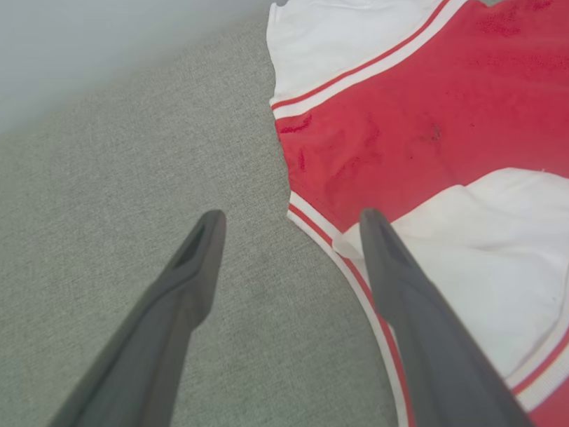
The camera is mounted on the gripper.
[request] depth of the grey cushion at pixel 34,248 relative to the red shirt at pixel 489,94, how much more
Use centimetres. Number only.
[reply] 3.8
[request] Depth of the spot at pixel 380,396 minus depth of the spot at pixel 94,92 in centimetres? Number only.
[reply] -15.4
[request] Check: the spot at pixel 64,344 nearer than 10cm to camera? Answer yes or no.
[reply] no
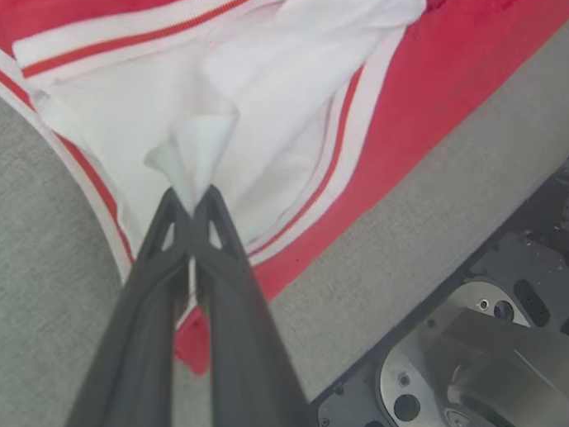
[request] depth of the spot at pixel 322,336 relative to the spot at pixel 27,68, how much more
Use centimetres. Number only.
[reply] 8.4
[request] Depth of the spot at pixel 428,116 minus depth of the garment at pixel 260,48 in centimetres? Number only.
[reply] 4.6
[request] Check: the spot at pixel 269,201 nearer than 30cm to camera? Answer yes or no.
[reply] yes
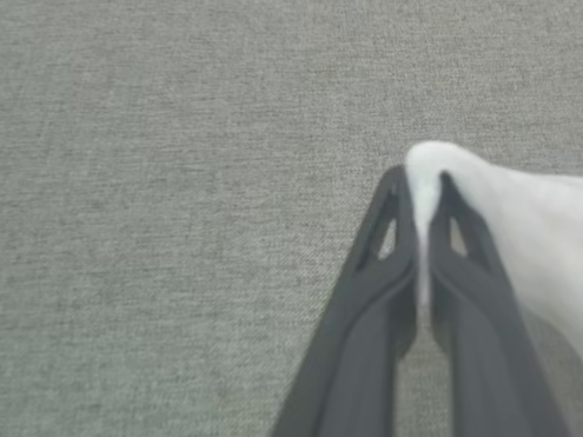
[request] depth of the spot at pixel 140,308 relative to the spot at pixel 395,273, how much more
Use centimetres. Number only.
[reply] 10.4
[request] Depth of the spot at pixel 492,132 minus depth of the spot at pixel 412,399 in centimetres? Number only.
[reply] 3.2
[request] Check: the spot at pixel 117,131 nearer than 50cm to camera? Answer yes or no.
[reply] yes
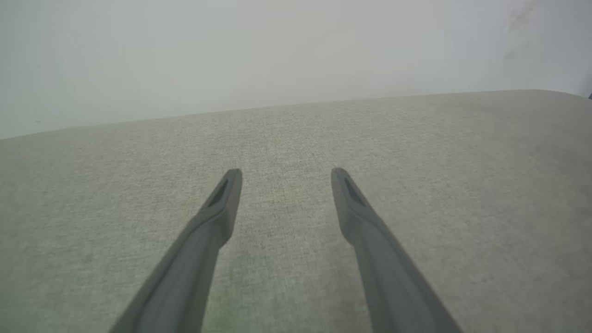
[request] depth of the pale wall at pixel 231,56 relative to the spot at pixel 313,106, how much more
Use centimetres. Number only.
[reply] 12.6
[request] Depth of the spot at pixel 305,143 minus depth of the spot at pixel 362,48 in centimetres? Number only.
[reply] -26.1
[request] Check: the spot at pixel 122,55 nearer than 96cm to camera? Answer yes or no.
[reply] yes
